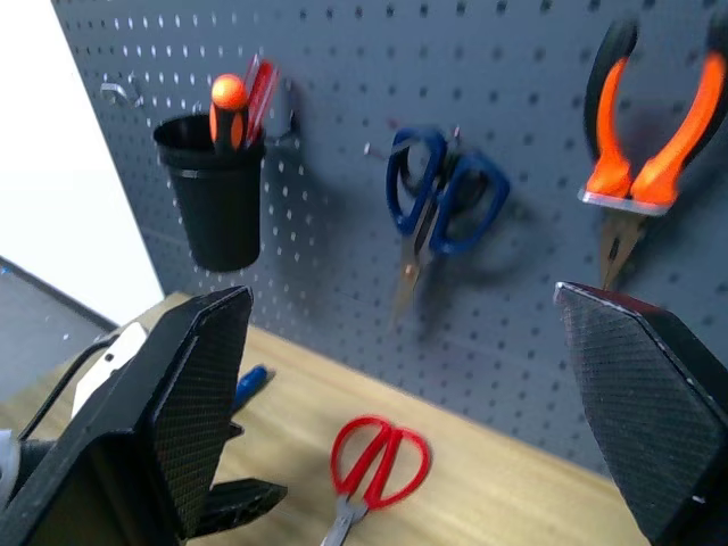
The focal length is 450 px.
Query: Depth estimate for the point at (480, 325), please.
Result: 37 cm
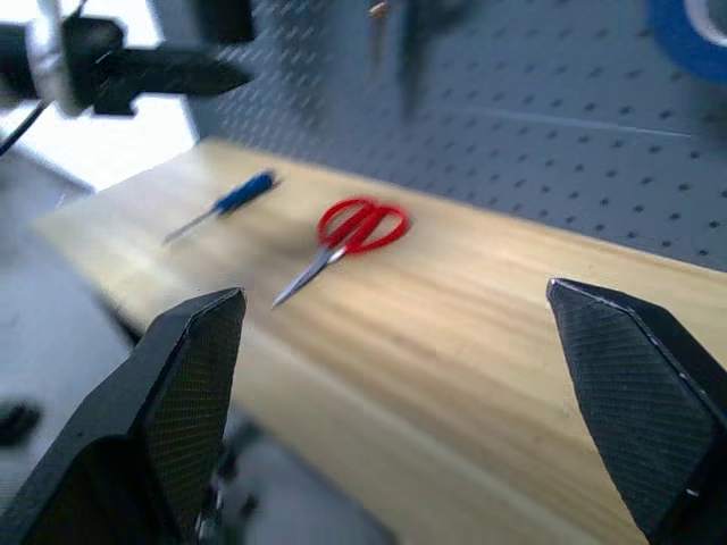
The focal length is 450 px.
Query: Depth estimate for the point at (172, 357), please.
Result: 7 cm
